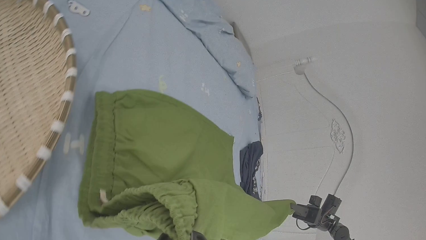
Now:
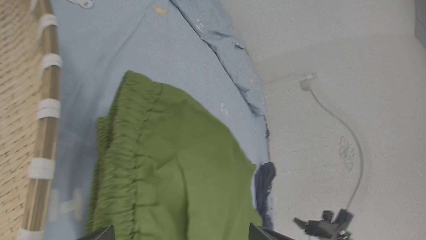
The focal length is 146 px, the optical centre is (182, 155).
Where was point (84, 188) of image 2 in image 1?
[86, 134]
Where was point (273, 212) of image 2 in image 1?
[263, 190]
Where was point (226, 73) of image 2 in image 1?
[211, 57]
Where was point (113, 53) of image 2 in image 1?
[105, 48]
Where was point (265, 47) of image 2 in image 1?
[261, 33]
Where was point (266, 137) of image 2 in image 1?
[258, 119]
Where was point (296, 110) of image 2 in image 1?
[289, 94]
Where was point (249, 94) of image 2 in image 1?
[236, 76]
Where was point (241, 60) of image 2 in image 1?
[228, 45]
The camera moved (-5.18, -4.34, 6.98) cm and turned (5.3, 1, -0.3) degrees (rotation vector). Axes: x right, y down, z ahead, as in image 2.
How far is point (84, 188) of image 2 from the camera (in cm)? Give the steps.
Match in image 1: (86, 134)
Lens distortion: too large to triangulate
Depth ≈ 11.5 cm
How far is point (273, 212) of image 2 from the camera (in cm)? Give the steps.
Match in image 1: (263, 190)
Lens distortion: too large to triangulate
Depth ≈ 82.8 cm
